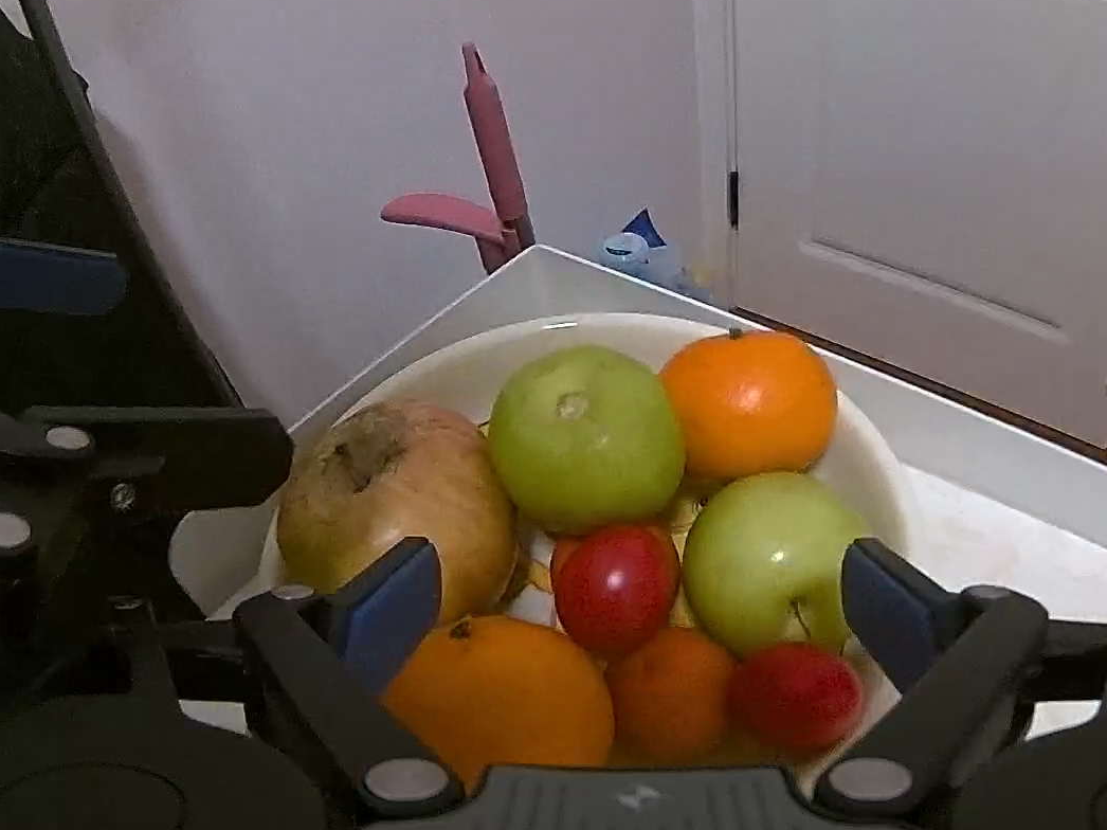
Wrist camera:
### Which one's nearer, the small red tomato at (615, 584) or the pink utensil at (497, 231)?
The small red tomato

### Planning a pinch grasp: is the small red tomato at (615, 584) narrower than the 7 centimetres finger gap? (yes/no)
Yes

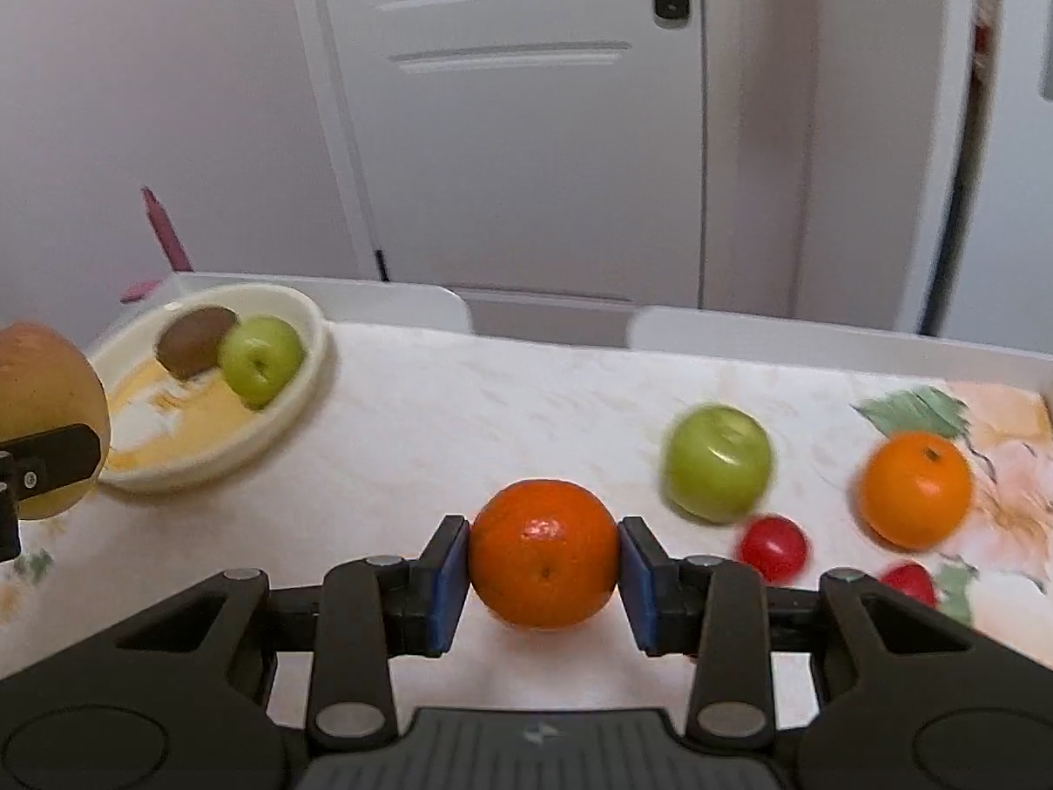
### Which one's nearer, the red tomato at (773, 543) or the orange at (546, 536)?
The orange

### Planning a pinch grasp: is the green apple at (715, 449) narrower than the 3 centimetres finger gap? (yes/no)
No

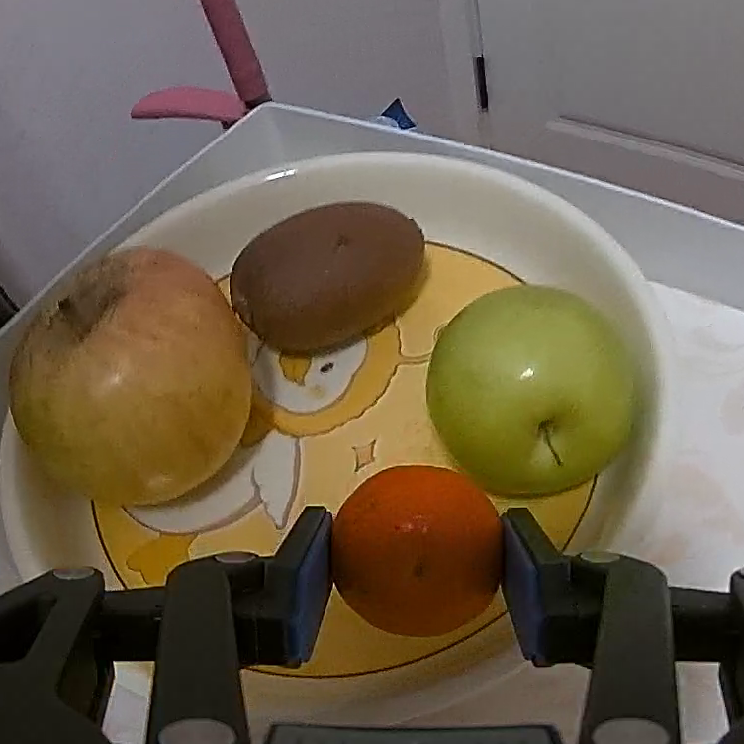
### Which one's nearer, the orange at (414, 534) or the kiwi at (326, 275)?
The orange

